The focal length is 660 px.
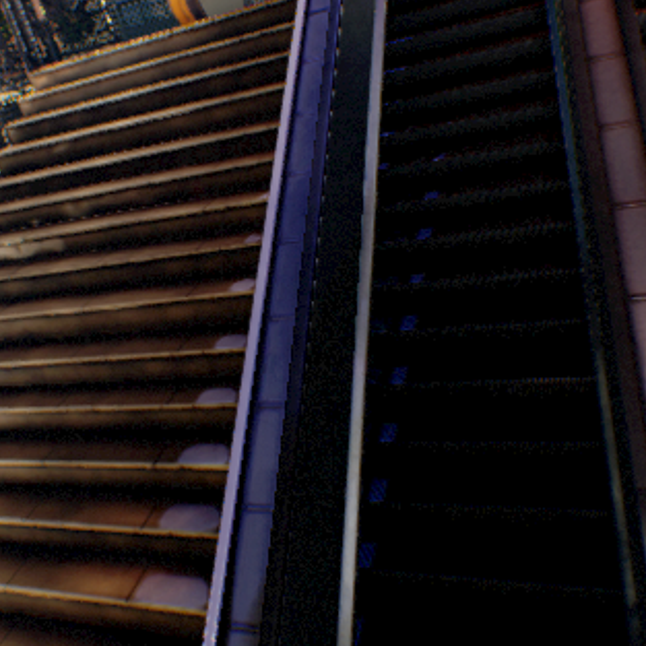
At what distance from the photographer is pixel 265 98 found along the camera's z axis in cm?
600

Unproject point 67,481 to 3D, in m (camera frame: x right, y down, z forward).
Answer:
(-1.98, 1.20, 5.04)

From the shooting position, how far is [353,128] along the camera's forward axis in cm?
516

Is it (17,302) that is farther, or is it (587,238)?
(17,302)

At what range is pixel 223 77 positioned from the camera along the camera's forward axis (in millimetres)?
6365

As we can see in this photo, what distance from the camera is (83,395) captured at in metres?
5.23

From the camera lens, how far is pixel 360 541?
4.27 metres

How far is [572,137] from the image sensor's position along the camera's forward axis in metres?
4.89

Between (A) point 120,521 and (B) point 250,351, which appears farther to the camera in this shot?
(A) point 120,521

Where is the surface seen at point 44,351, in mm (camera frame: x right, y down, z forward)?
(-2423, 236, 5547)

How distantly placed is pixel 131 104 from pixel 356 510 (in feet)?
15.9

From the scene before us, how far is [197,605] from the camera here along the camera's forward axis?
13.4ft

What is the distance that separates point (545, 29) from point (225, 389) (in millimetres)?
4186

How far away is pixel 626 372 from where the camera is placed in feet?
10.6

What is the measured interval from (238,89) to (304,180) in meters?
2.46

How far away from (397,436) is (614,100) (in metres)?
2.51

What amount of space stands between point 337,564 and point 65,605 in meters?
1.95

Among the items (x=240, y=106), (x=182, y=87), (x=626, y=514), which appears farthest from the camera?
(x=182, y=87)

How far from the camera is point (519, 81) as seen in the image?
563 centimetres

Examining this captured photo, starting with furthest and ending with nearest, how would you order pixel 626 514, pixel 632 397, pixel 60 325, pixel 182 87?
pixel 182 87
pixel 60 325
pixel 626 514
pixel 632 397

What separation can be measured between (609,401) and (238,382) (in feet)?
7.92

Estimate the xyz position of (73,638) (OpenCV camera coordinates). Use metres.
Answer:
(-1.67, 2.07, 4.43)

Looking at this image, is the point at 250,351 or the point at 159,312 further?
the point at 159,312
